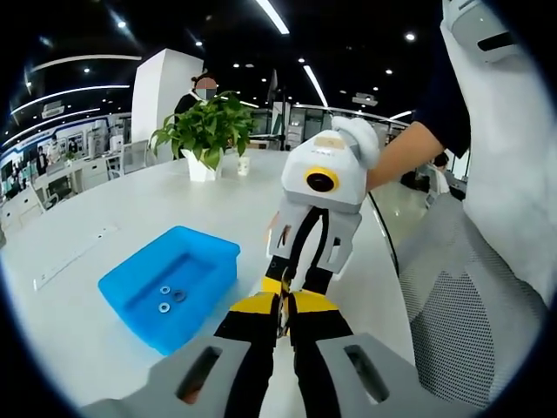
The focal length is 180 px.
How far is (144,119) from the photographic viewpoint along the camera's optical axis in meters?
2.255

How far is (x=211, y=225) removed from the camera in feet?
1.219

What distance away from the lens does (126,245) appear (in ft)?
0.858

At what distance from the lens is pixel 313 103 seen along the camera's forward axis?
15.872 ft

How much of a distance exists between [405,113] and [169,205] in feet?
20.881

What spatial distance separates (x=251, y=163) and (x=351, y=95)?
16.626 ft

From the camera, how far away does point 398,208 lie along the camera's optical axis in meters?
2.767

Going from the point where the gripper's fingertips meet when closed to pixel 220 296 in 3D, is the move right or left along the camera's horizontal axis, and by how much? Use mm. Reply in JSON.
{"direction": "left", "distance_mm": 81}

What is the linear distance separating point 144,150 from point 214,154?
2.198 metres

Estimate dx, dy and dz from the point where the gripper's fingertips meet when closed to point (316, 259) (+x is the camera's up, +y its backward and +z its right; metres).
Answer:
(0.014, -0.044, 0.028)

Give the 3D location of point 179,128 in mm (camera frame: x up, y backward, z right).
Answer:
(286, -527, -358)

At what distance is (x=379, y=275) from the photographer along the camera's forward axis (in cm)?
26.2

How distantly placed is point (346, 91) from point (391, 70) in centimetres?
197.3

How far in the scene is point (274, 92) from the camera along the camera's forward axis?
1635mm

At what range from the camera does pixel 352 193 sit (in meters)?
0.146

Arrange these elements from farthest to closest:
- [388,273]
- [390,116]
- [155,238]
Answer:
[390,116], [155,238], [388,273]

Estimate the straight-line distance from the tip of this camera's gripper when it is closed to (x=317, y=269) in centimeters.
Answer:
4.8

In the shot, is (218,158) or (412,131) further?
(218,158)

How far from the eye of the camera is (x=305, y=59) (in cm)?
286.8

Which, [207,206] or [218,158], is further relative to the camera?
[218,158]

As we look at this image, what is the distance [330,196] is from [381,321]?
17.9 cm

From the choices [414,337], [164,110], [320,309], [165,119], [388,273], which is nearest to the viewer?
[320,309]

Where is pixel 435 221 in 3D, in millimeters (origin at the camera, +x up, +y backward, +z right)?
(-21, -242, 274)

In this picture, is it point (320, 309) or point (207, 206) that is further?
point (207, 206)

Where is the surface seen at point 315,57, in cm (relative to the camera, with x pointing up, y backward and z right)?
(308.8, -271.0, 68.0)

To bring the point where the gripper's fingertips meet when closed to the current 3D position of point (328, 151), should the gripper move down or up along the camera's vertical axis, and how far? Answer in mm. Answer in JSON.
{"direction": "up", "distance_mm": 104}

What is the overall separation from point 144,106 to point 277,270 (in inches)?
144.28
